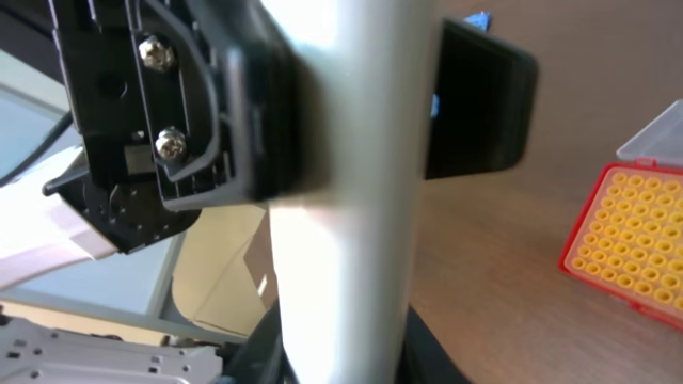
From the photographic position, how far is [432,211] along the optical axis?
446 millimetres

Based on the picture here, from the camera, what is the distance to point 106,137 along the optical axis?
115mm

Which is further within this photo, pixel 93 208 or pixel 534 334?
pixel 534 334

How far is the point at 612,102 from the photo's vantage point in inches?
12.42

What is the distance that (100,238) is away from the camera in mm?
215

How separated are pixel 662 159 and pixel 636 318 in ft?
0.366

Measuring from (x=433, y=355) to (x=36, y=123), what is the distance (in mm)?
2533

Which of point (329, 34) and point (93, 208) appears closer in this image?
point (329, 34)

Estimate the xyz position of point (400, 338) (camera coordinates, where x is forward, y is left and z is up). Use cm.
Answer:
(7.2, -1.3, -3.0)

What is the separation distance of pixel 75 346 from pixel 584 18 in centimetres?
59.4

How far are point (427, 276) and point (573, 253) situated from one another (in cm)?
18.8

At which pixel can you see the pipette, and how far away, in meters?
(342, 192), 0.050 meters

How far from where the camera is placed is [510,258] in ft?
1.105

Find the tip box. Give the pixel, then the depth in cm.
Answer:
[630, 235], 22.1 cm

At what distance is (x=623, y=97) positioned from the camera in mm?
308

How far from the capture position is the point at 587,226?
0.791 ft

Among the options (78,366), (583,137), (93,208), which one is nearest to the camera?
(93,208)

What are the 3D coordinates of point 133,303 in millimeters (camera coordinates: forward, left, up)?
(1711, 1013, -535)

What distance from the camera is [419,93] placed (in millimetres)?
48
